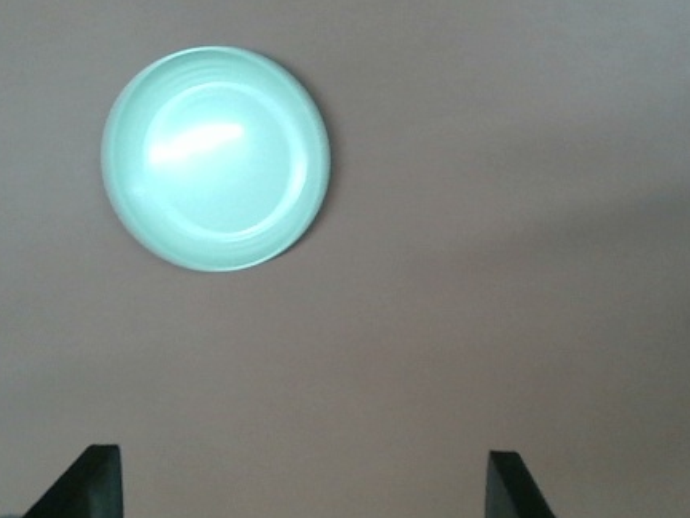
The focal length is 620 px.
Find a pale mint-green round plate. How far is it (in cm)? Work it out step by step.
Location: (214, 139)
Opposite edges: (103, 159), (329, 159)
Apparent span = 329 - 103 = 226 px
Actual span ≈ 20.5 cm
Depth = focal length * actual span / apparent span = 620 * 20.5 / 226 = 56.2 cm
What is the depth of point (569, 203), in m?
0.58
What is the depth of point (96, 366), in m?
0.62
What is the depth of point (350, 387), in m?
0.62
